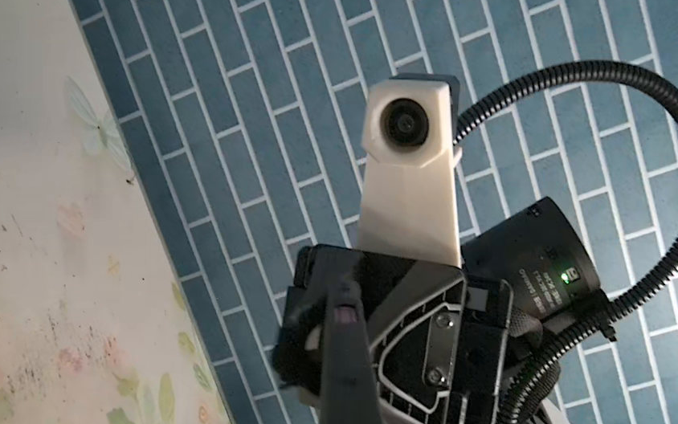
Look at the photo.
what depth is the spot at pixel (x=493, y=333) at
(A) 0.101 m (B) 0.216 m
B
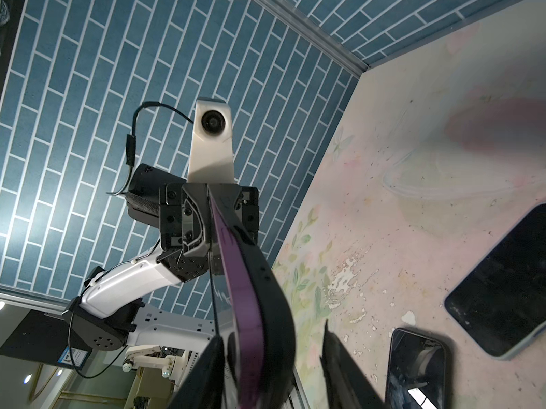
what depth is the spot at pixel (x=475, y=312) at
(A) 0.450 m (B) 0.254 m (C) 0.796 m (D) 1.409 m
B
